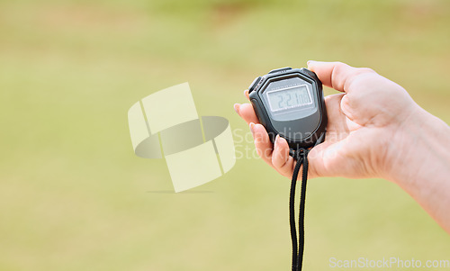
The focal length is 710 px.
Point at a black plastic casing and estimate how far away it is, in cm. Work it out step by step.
Location: (291, 119)
Endpoints: (265, 75), (318, 142)
Size in pixels = √((318 − 265)² + (142 − 75)²) = 85 px
Real size ≈ 7.5 cm
Depth = focal length × real size / size in pixels = 710 × 7.5 / 85 = 62.6 cm
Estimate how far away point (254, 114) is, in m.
0.63
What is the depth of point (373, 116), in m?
0.59
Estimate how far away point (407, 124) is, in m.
0.58
